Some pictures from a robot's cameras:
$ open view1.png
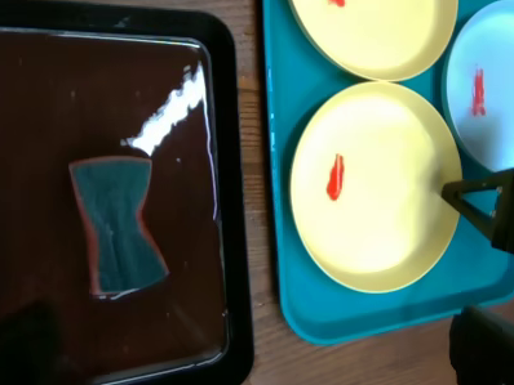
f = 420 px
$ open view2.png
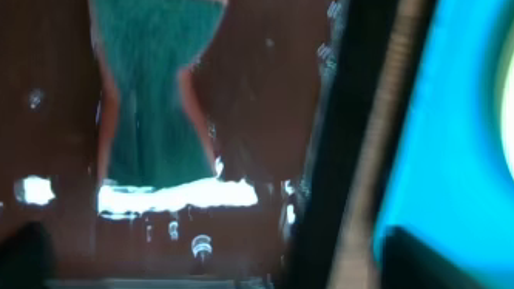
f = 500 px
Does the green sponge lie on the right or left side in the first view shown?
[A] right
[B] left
[B] left
